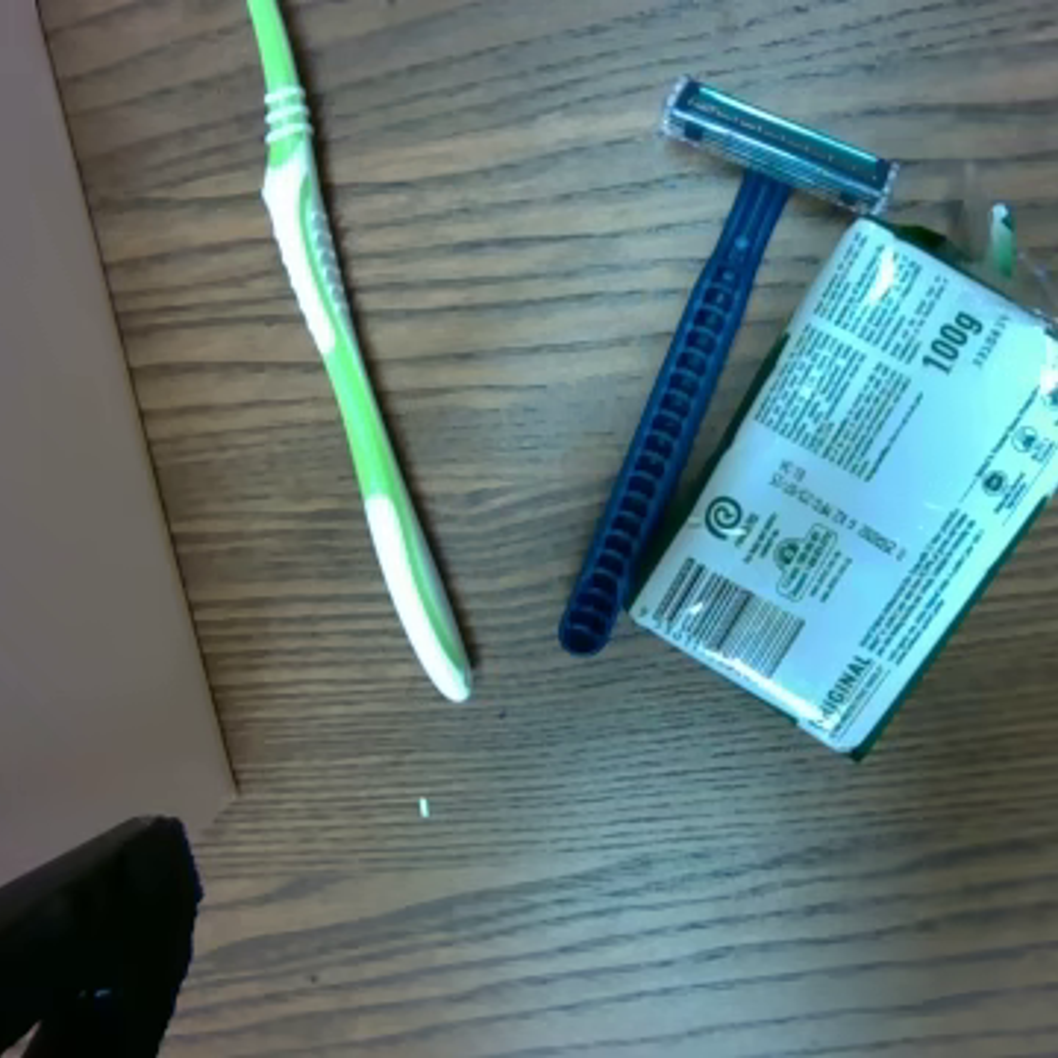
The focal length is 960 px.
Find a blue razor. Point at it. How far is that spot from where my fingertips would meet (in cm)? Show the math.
Where the fingertips would meet: at (630, 875), depth ≈ 9.5 cm
Blue razor: at (789, 157), depth ≈ 17.1 cm
Forward = object depth − fingertip depth = 17.1 − 9.5 = 7.6 cm
Right of the fingertips ≈ 2.8 cm
Down from the fingertips ≈ -10.1 cm
Straight-line distance = √(forward² + right² + down²) = √(7.6² + 2.8² + (-10.1)²) = 12.9 cm
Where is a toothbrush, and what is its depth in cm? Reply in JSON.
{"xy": [292, 186], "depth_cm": 18.9}
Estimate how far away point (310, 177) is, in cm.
19.1
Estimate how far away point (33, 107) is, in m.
0.189
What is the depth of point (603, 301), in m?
0.197
